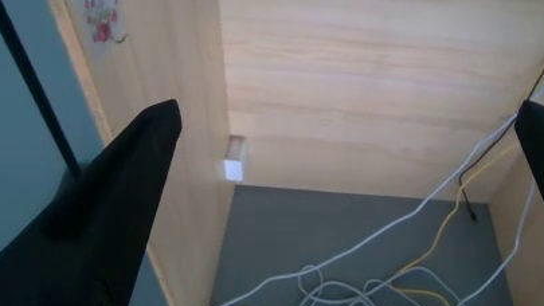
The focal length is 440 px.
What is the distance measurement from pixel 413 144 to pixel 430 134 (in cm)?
5.4

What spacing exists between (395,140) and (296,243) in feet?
1.287

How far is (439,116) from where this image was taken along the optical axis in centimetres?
106.9

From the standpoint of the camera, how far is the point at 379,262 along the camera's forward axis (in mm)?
1201

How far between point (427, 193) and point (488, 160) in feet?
0.704

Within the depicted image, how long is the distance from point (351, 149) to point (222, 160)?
34.6cm

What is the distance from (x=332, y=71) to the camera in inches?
39.41

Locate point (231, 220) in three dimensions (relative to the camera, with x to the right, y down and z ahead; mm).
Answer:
(-107, 190, 1279)

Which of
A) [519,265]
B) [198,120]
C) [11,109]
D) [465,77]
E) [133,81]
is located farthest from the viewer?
[11,109]

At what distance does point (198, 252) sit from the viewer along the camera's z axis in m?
0.916

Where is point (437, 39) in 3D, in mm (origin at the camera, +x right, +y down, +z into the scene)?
(355, -242, 912)

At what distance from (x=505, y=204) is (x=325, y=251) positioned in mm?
520

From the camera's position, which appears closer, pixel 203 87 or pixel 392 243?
pixel 203 87

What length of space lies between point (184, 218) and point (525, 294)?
87.6 centimetres

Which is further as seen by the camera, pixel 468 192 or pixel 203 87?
pixel 468 192

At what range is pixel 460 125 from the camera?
1.085m

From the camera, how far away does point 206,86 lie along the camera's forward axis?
2.730ft

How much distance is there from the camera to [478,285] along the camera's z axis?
1157 millimetres

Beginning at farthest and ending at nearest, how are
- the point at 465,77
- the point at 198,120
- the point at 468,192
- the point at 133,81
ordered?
the point at 468,192 > the point at 465,77 > the point at 198,120 > the point at 133,81

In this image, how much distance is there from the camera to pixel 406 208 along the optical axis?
1293 millimetres

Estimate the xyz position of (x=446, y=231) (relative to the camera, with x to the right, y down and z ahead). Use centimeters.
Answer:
(50.4, 22.8, 124.6)

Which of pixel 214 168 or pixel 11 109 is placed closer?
pixel 214 168

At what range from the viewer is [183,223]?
77.3 cm
